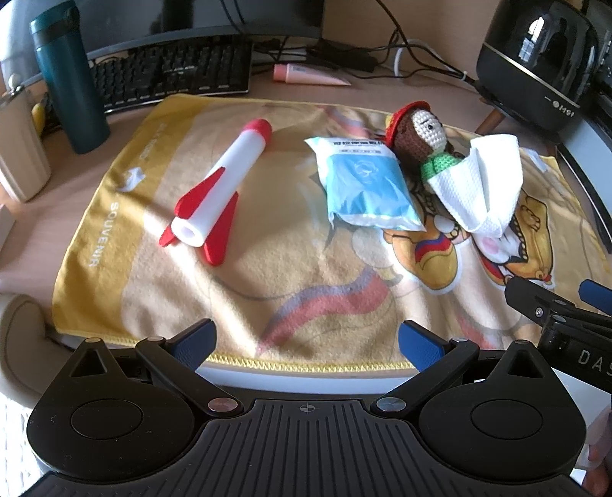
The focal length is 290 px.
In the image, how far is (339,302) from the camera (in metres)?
0.204

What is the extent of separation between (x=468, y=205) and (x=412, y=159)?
0.072 metres

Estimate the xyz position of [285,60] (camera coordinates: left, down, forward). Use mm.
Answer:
(37, -335, 420)

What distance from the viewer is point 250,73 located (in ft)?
1.196

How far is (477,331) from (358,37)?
54.0cm

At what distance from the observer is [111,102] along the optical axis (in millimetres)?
321

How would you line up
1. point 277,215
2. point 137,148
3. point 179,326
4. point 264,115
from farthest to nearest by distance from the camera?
point 264,115
point 137,148
point 277,215
point 179,326

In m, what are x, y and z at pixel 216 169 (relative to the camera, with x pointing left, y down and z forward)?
(0.074, -0.067, 0.220)

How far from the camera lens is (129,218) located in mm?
231

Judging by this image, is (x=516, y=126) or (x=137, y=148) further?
(x=516, y=126)

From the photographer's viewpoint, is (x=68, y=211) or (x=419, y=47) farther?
(x=419, y=47)

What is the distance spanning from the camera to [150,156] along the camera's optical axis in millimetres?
281

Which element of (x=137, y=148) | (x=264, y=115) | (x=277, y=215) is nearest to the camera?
(x=277, y=215)

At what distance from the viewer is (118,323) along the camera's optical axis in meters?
0.176

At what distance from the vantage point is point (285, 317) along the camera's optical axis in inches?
7.64

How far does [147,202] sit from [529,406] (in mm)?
300

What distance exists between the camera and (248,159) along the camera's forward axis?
25.0 cm

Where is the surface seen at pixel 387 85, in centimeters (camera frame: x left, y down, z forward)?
(-14.0, -29.0, 42.5)

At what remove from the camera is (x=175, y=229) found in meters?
0.194

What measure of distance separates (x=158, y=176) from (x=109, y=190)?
0.198 feet

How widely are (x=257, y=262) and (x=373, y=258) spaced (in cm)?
9.2

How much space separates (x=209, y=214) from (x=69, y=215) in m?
0.189

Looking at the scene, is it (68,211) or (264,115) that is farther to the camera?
(264,115)
